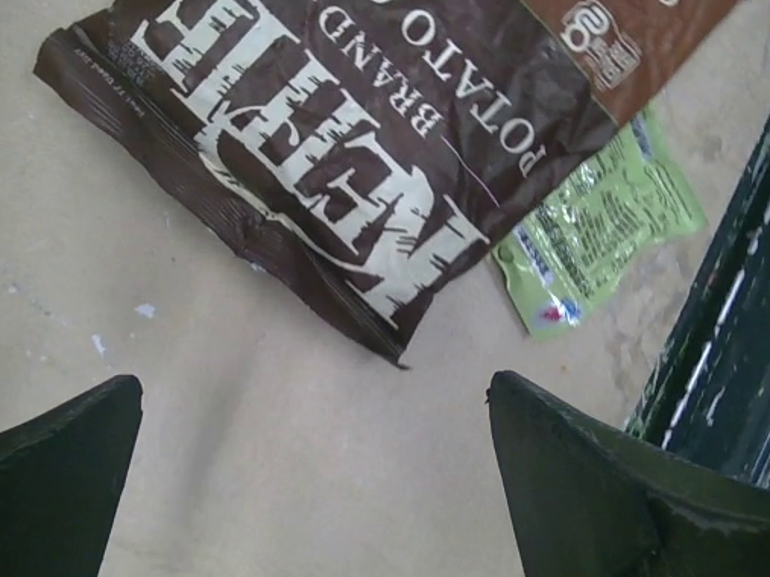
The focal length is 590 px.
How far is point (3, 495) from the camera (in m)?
0.086
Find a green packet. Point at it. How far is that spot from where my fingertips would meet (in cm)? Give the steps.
Where the fingertips would meet: pixel (313, 385), depth ≈ 14.8 cm
Green packet: pixel (627, 201), depth ≈ 26.3 cm
Ahead = object depth − fingertip depth = 26.3 − 14.8 = 11.5 cm
Right of the fingertips ≈ 13.4 cm
Down from the fingertips ≈ -6.3 cm
Straight-line distance = √(ahead² + right² + down²) = √(11.5² + 13.4² + (-6.3)²) = 18.7 cm
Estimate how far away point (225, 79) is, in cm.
20.1
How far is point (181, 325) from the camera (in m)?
0.234
